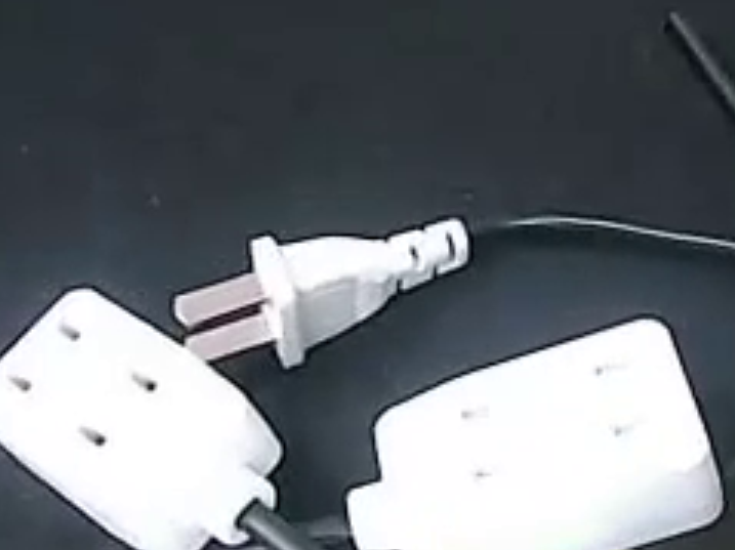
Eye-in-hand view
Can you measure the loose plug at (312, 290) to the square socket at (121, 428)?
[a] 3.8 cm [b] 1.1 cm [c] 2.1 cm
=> [a]
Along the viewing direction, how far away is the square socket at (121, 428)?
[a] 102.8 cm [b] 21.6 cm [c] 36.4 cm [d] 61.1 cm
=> [b]
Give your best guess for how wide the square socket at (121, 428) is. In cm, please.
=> 3.0 cm.
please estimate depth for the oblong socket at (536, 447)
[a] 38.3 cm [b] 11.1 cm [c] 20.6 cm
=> [c]
